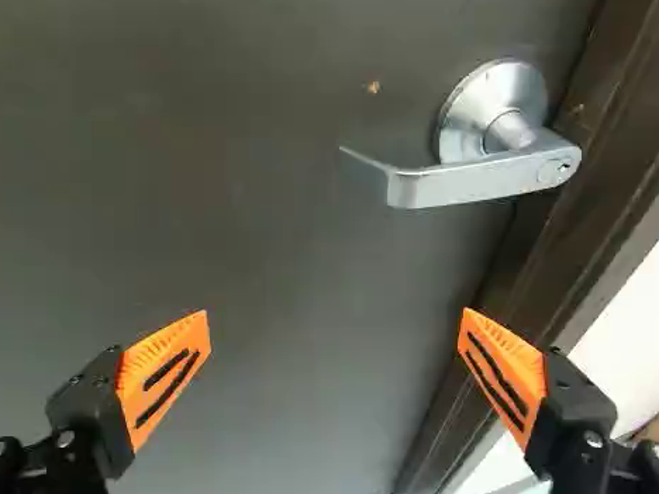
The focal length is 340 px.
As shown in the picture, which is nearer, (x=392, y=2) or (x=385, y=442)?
(x=392, y=2)

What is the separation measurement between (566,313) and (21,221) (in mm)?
406

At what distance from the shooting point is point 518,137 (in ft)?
0.677

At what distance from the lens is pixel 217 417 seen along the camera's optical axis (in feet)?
1.257

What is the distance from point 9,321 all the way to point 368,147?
0.927ft

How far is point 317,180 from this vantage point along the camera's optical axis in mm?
233

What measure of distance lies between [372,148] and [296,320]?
173 mm

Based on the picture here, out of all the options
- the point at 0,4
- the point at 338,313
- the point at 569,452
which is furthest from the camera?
the point at 338,313

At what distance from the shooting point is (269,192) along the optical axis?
228 mm

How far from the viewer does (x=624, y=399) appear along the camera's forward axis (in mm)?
625

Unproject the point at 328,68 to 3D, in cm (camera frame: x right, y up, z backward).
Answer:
(0.0, 10.3, -19.0)

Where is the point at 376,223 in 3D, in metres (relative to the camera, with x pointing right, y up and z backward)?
(0.038, 0.020, -0.270)

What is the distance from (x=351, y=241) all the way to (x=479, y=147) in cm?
11.6

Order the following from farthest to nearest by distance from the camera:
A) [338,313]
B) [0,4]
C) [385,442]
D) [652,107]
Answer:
1. [385,442]
2. [338,313]
3. [652,107]
4. [0,4]

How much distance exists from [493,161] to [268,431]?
41.9 centimetres

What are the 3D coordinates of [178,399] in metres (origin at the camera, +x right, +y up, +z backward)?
(-0.153, -0.153, -0.341)

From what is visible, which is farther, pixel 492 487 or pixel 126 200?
pixel 492 487

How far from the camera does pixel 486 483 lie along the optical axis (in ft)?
2.315

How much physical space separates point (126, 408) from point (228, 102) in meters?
0.156

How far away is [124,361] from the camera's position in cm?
13.3

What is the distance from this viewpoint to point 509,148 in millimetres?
213

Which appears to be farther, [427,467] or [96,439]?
[427,467]

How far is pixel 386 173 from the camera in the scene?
179 mm
